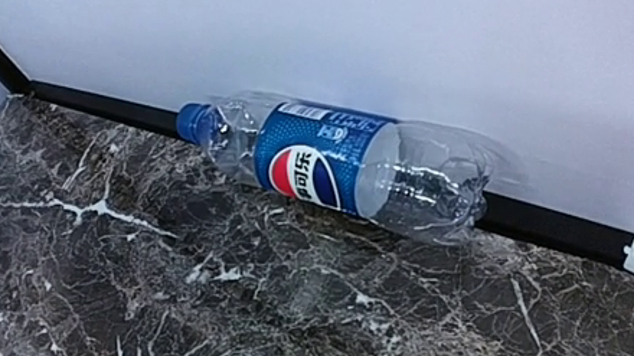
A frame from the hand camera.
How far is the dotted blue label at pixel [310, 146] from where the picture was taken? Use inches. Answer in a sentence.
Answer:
Measured from the camera, the dotted blue label at pixel [310, 146] is 11.6 inches away.
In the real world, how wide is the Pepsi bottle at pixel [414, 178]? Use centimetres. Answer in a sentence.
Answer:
The real-world width of the Pepsi bottle at pixel [414, 178] is close to 6.0 centimetres.
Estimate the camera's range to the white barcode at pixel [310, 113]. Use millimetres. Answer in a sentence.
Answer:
In camera coordinates, the white barcode at pixel [310, 113] has a depth of 310 millimetres.
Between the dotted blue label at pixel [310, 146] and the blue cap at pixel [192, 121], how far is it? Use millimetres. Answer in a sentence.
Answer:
The estimated distance from the dotted blue label at pixel [310, 146] to the blue cap at pixel [192, 121] is 114 millimetres.
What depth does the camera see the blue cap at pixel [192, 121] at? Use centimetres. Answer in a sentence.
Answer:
The camera sees the blue cap at pixel [192, 121] at a depth of 35.9 centimetres.
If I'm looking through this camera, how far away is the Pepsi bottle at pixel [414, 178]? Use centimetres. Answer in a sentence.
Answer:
From the lens, the Pepsi bottle at pixel [414, 178] is about 26.3 centimetres away.
